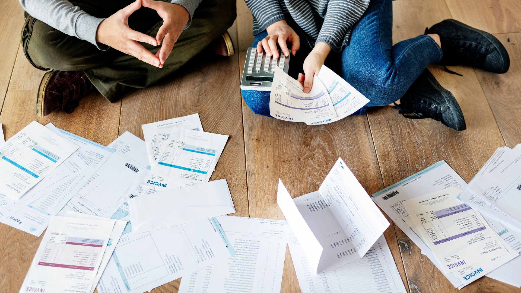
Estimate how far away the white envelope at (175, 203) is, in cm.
95.6
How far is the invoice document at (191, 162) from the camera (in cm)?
105.2
